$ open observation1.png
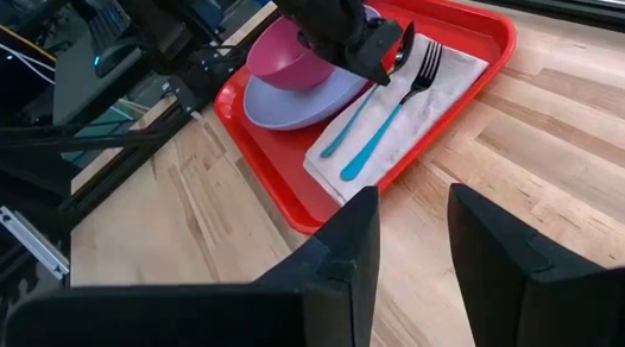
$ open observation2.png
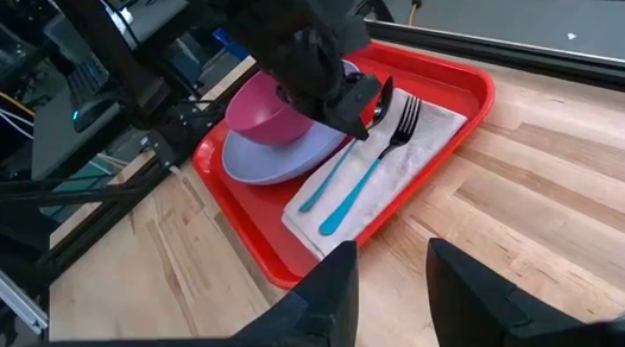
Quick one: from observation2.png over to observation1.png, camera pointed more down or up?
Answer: down
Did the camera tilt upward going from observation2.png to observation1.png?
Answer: no
